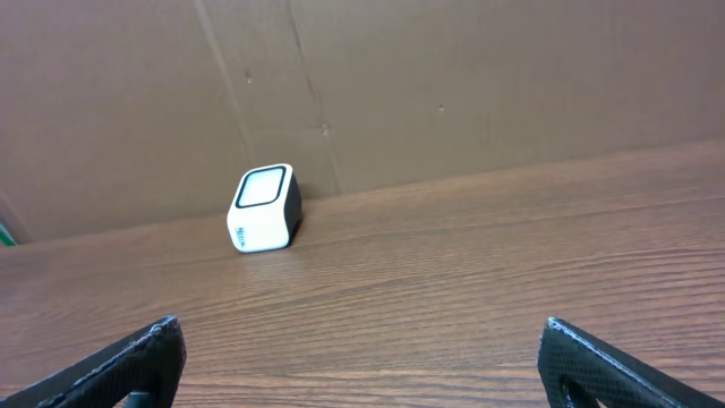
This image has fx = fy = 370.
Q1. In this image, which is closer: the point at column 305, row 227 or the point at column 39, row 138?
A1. the point at column 305, row 227

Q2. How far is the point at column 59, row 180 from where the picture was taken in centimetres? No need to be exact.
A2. 78 cm

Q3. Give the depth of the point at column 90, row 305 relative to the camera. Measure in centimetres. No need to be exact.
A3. 52 cm

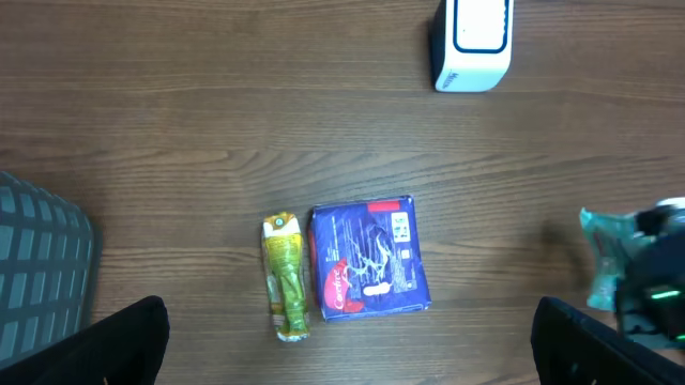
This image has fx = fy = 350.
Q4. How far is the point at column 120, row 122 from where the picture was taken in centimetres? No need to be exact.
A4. 44 cm

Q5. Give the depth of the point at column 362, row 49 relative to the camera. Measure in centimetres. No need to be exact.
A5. 49 cm

